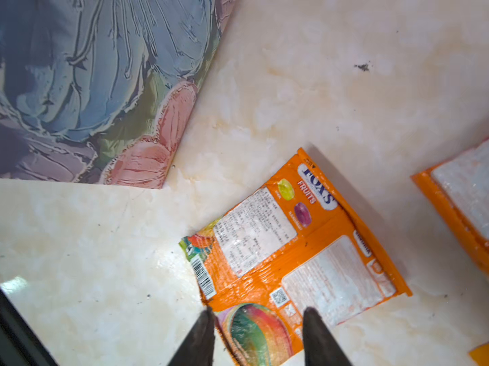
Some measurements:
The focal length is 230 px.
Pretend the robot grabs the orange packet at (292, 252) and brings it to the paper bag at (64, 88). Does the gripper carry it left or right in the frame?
left
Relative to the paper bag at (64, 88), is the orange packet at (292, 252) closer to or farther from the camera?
farther
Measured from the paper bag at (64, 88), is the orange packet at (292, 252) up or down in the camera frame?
down
